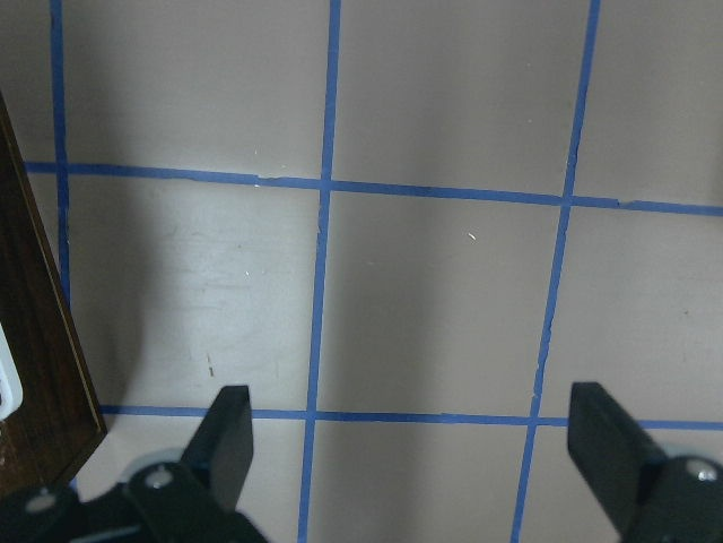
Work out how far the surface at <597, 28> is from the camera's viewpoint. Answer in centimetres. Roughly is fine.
49 centimetres
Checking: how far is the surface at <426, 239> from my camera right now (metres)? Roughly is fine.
0.52 metres
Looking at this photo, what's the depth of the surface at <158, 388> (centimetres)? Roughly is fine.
52 centimetres
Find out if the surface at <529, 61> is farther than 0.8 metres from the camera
nope
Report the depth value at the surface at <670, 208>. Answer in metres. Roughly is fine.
0.53 metres
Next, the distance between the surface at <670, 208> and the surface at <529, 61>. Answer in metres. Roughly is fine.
0.21 metres
